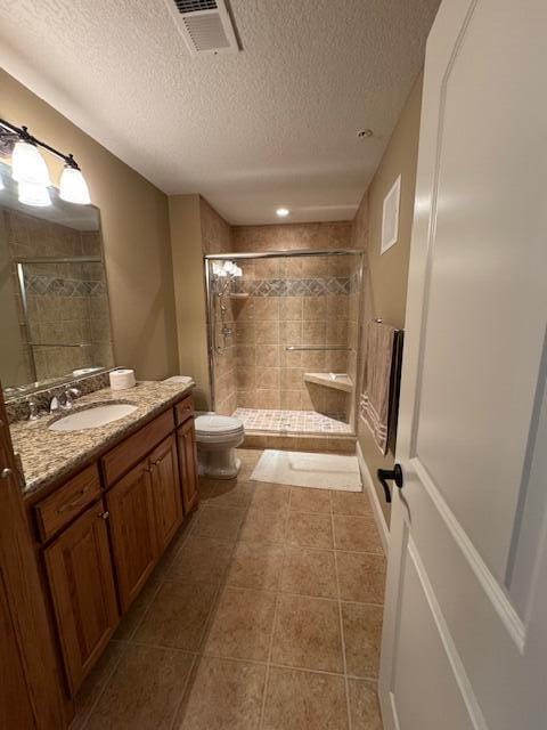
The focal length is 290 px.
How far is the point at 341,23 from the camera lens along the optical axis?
1.08m

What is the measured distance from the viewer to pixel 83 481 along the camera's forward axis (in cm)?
104

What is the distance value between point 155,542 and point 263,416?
7.02 ft

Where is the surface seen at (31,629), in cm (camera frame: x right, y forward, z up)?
(-64, 78, -70)

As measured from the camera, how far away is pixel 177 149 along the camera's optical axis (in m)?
1.87

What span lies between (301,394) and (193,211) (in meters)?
2.32

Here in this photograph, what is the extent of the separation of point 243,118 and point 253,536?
8.02 feet

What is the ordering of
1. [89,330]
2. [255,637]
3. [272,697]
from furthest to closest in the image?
[89,330] → [255,637] → [272,697]

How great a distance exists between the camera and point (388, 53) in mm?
1206

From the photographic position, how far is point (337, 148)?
1.88 metres

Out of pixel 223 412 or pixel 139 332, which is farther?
pixel 223 412

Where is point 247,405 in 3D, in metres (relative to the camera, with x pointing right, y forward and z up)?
(-0.33, 3.84, -0.53)

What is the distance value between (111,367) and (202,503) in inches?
46.6

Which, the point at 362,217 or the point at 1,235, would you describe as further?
the point at 362,217

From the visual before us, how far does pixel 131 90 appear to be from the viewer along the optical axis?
1.38m

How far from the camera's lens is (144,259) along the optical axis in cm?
225

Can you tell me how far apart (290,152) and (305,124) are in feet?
0.95

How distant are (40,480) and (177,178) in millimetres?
2257

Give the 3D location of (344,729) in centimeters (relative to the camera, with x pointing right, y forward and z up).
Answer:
(25, 103, -127)

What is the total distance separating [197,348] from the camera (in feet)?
9.07

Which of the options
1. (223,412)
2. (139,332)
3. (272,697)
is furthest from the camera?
(223,412)

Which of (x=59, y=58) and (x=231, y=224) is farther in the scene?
(x=231, y=224)

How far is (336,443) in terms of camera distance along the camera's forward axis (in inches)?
115
